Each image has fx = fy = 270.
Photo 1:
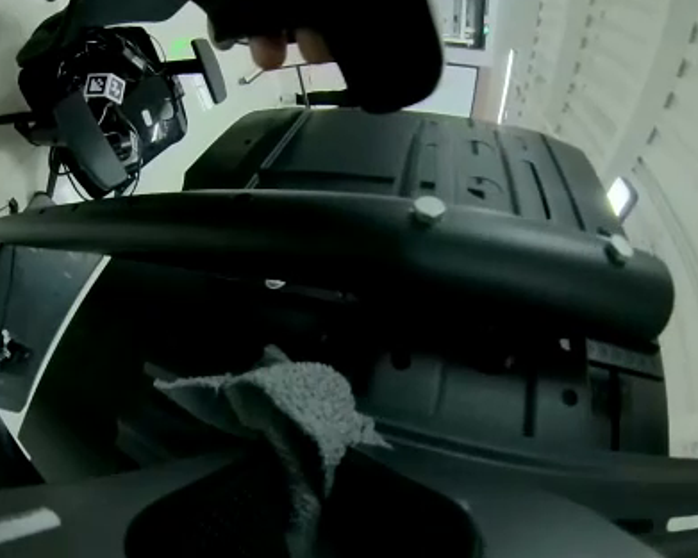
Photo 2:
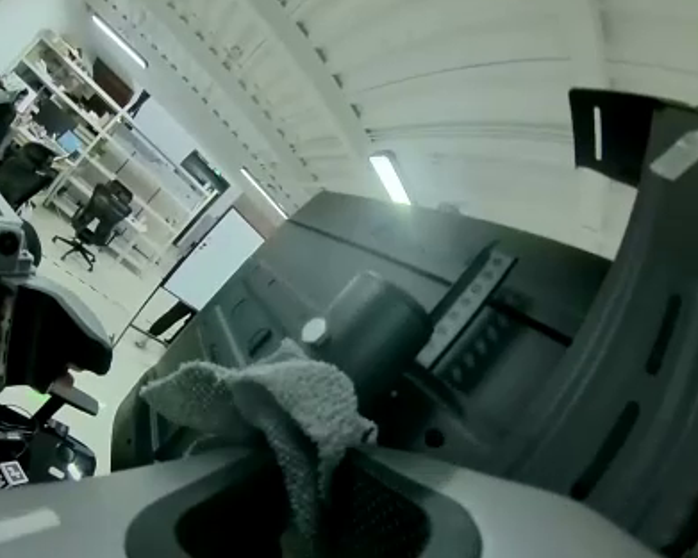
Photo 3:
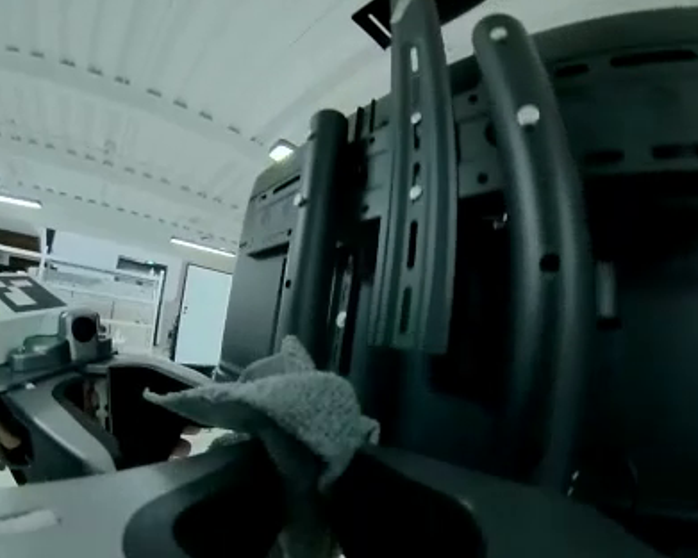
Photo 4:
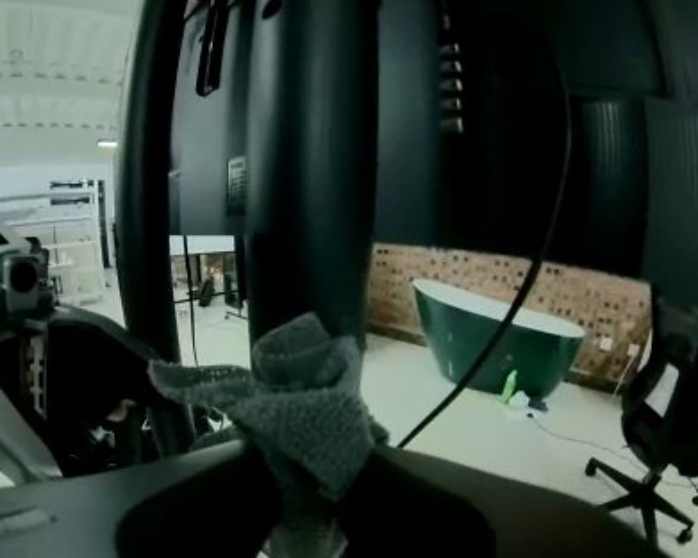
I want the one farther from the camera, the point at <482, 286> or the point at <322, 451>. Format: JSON {"value": "point at <482, 286>"}
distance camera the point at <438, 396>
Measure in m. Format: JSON {"value_m": 1.718}
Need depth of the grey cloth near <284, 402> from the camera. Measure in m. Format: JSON {"value_m": 0.074}
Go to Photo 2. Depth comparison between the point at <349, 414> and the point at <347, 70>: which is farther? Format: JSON {"value": "point at <347, 70>"}
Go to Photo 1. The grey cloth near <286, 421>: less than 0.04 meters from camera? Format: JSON {"value": false}
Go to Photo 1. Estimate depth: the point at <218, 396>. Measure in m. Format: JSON {"value_m": 0.087}
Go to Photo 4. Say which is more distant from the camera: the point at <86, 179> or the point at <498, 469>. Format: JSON {"value": "point at <86, 179>"}
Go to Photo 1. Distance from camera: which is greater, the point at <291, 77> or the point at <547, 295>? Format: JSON {"value": "point at <291, 77>"}
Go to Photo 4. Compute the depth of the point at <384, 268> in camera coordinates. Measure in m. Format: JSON {"value_m": 2.696}
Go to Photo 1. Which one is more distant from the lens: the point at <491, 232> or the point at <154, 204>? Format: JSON {"value": "point at <154, 204>"}
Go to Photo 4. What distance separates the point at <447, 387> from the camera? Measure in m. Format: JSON {"value_m": 1.834}
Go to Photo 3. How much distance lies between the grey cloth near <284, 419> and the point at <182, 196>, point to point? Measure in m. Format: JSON {"value_m": 3.901}
